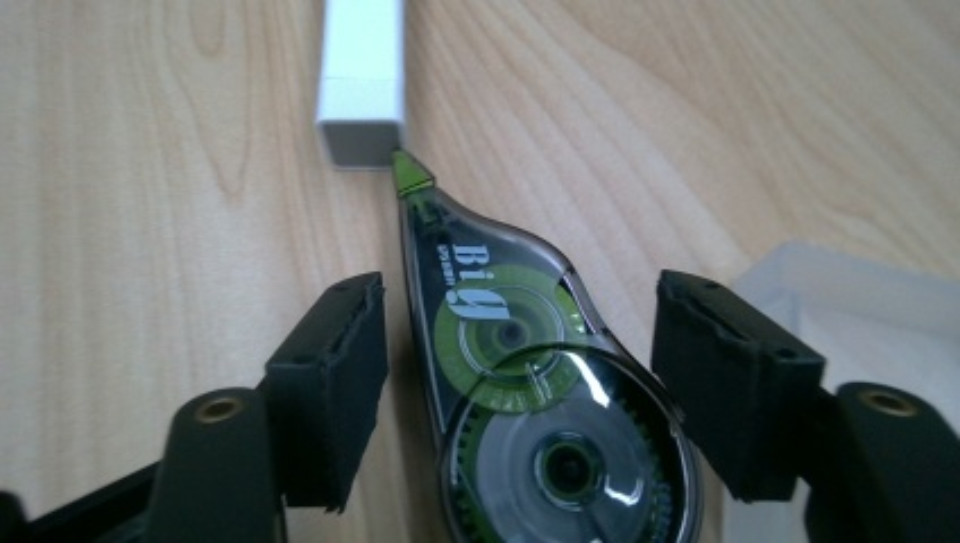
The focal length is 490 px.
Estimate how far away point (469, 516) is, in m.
0.074
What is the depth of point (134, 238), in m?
0.113
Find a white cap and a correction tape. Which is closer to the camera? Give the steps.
White cap: at (361, 84), depth ~ 11.2 cm
Correction tape: at (533, 397), depth ~ 9.1 cm
Compare the depths: 9.1 < 11.2
Answer: correction tape
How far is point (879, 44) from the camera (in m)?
0.165
